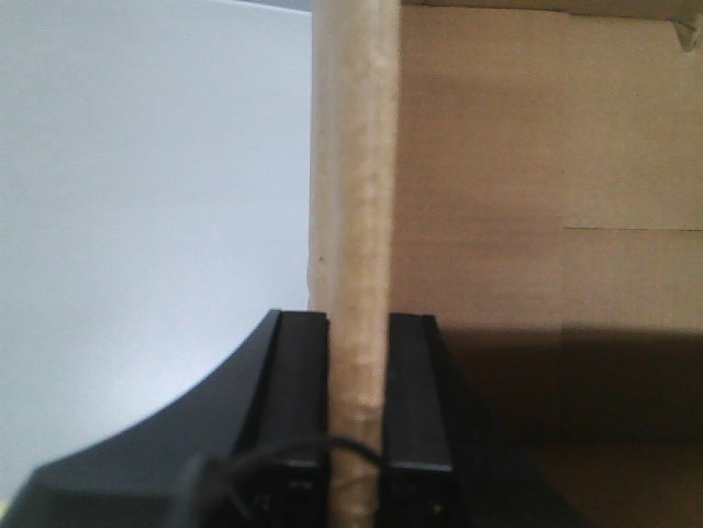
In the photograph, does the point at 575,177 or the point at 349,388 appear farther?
the point at 575,177

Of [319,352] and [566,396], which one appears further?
[566,396]

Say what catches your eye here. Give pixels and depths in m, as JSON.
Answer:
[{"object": "box", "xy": [505, 198], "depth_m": 0.331}]

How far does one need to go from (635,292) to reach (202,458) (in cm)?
33.9

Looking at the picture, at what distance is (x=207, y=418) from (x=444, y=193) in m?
0.272

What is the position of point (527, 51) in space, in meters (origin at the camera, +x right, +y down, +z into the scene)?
(0.118, -0.116, 0.338)

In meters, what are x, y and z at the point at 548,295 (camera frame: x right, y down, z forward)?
(0.131, 0.035, 0.339)

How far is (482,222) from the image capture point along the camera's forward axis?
12.93 inches

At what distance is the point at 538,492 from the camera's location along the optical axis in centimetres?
6.6

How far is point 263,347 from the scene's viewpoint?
9.9cm

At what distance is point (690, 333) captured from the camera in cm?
33.8

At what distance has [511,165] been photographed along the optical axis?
13.18 inches

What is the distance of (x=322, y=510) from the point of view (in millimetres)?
79

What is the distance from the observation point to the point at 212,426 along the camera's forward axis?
0.073m

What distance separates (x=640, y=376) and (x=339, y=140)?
0.322 metres

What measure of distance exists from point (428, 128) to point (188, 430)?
0.290 m

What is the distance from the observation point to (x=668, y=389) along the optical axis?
34.0cm
